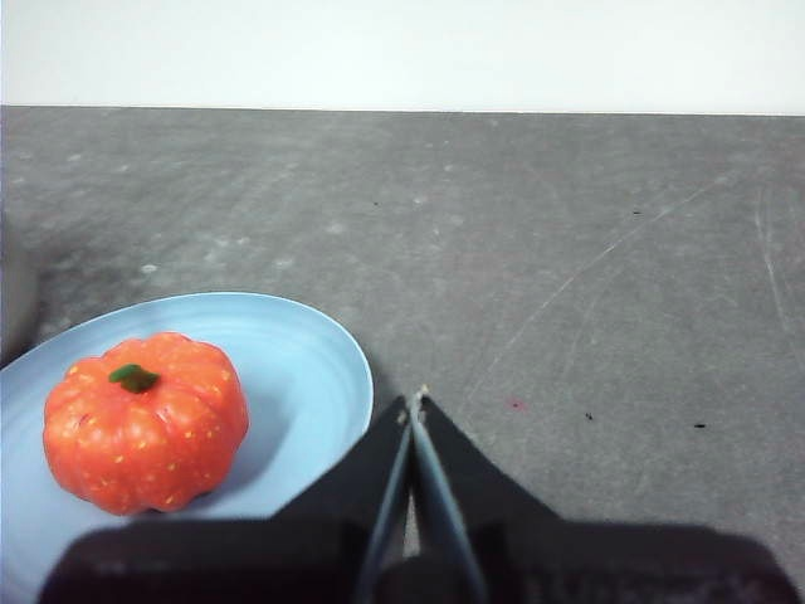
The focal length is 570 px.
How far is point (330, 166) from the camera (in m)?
0.59
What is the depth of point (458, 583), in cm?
7.2
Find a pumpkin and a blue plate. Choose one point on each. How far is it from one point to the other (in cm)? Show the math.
Pumpkin: pixel (146, 418), depth ~ 22.4 cm
Blue plate: pixel (303, 370), depth ~ 31.9 cm
Gap across the image ~ 4.4 cm
Depth gap = 31.9 - 22.4 = 9.5 cm
Straight-line distance = sqrt(gap across the image**2 + depth gap**2) = sqrt(4.4**2 + 9.5**2) = 10.5 cm
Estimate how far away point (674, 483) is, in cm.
25.4
